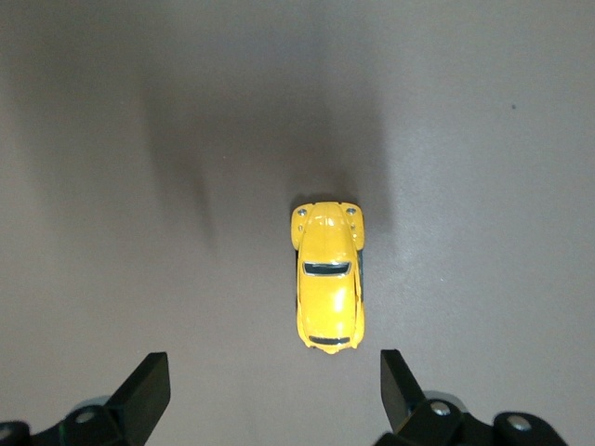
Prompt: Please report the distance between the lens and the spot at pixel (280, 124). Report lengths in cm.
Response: 22.8 centimeters

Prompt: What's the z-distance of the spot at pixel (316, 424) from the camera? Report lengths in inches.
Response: 10.7 inches

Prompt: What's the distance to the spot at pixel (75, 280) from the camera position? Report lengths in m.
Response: 0.270 meters

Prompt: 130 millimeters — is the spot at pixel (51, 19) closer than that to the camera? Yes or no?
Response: no

